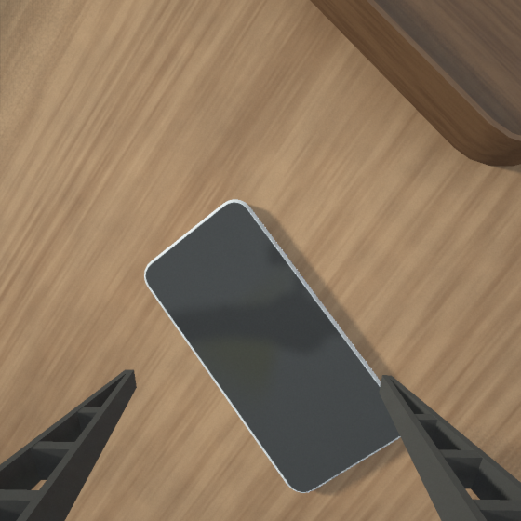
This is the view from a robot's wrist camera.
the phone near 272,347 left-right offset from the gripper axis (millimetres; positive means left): -7
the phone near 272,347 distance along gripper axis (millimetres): 50
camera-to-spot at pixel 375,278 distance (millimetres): 150
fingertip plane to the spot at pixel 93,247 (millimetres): 88
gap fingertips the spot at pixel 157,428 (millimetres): 115
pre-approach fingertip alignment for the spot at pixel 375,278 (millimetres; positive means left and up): (-64, 14)
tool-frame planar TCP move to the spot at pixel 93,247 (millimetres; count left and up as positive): (106, 25)
